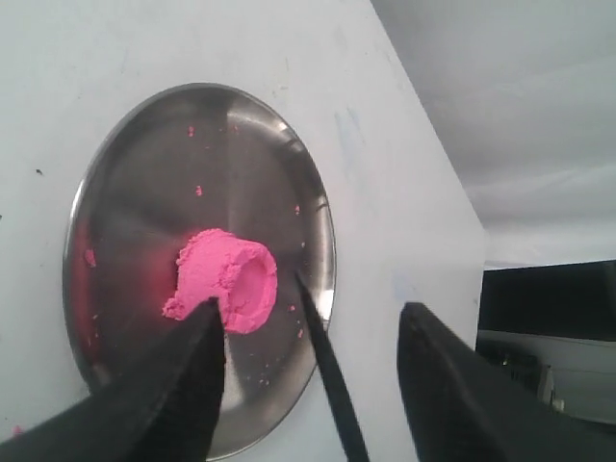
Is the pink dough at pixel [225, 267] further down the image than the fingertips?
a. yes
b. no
b
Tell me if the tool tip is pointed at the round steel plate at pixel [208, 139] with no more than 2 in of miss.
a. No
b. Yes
a
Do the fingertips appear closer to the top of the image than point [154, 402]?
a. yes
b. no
a
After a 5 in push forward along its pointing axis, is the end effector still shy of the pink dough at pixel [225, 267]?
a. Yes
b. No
a
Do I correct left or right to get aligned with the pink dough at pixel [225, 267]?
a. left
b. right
a
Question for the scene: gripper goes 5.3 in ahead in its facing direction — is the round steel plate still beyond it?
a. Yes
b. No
a
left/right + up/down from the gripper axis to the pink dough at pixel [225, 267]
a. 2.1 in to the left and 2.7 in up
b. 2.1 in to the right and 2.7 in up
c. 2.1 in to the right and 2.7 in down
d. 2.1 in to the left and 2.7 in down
d
